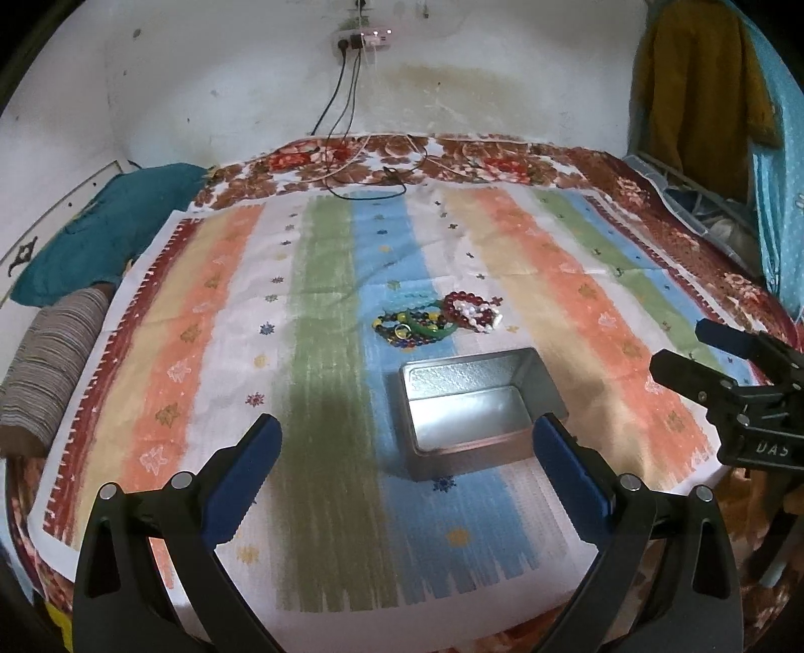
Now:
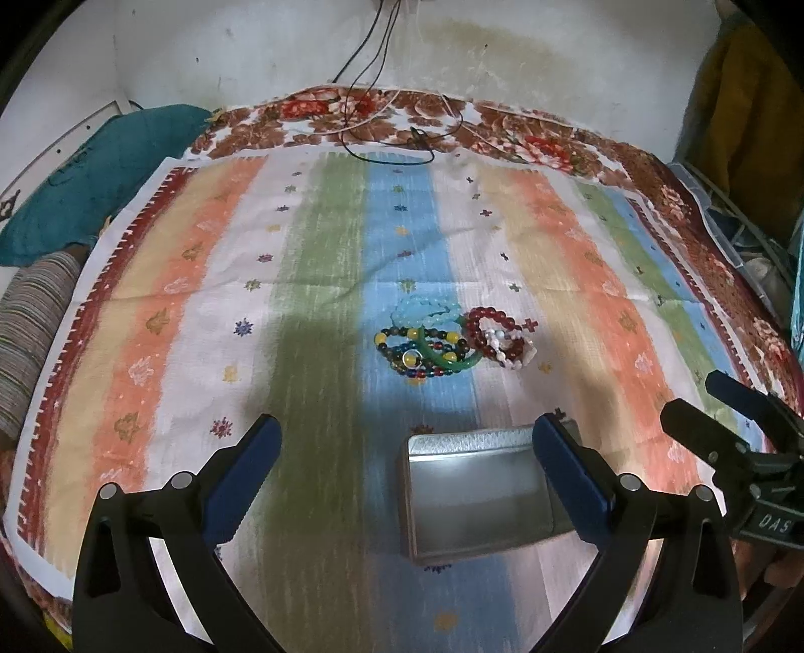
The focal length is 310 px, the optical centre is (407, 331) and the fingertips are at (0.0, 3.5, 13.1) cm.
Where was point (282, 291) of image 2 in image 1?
[295, 299]
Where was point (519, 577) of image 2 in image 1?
[520, 493]
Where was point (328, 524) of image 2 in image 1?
[346, 458]
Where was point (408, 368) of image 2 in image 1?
[401, 339]
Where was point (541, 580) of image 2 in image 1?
[542, 495]
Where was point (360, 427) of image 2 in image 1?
[367, 386]
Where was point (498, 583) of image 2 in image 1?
[501, 500]
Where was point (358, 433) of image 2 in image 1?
[365, 390]
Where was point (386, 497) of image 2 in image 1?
[394, 434]
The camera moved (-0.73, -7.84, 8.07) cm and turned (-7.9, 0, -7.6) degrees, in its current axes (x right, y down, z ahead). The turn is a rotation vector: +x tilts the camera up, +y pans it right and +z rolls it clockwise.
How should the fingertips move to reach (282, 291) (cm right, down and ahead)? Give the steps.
Match in image 1: (295, 299)
Lens distortion: small
Without the rotation = (295, 299) rotated by (7.9, 0, 7.6) degrees = (300, 240)
Parallax in y = 240 - 291 = -51 px
Pixels from centre = 240 - 331 = -91 px
Depth = (focal length * move down - pixels from centre * move ahead) / parallax = (310 * (-7.84) - (-91) * 8.07) / (-51) = (-2430.4 - (-734.37)) / (-51) = -1696.03 / (-51) = 33.3 cm
Right of the camera ≈ -14.4 cm
Down from the camera ≈ -4.6 cm
Offset = (right, down, depth) - fingertips = (-14.4, -4.6, 33.3) - (0.0, 3.5, 13.1) = (-14.4, -8.1, 20.2) cm
Between the fingers? no
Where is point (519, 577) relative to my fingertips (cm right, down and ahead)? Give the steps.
Match in image 1: (520, 493)
Lens distortion: too large to triangulate
Estimated depth ≈ 18.6 cm
Right of the camera ≈ 9.5 cm
Down from the camera ≈ 20.7 cm
Offset = (right, down, depth) - fingertips = (9.5, 20.7, 18.6) - (0.0, 3.5, 13.1) = (9.5, 17.2, 5.5) cm
Between the fingers? no
